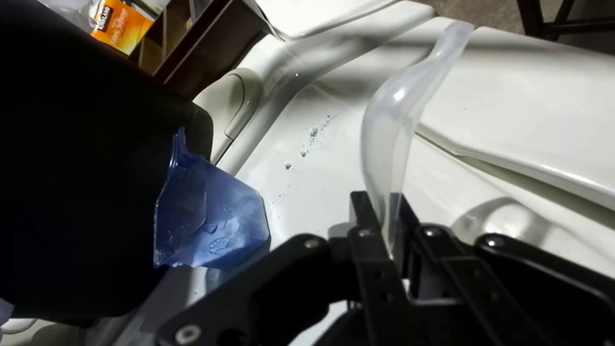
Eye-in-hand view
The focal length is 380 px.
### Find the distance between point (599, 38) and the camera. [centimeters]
110.2

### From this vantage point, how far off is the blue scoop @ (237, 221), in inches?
11.3

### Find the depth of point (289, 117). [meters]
0.356

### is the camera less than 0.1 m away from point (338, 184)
nope

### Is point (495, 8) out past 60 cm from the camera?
yep

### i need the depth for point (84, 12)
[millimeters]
351

